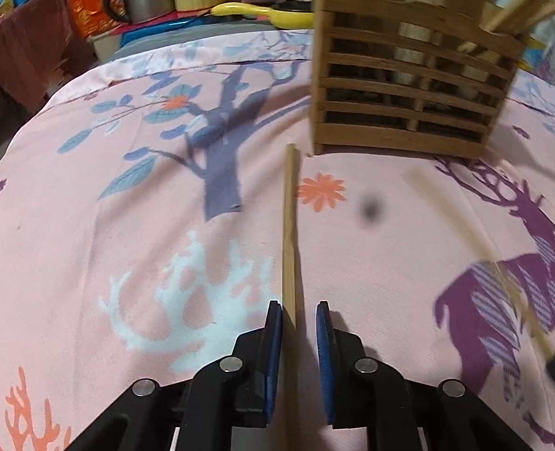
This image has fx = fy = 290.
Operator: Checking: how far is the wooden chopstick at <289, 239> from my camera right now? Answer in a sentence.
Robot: The depth is 149 mm.
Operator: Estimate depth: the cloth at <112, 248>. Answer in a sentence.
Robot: It's about 147 mm away.
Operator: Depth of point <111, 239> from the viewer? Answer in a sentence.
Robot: It's roughly 150 mm from the lens.
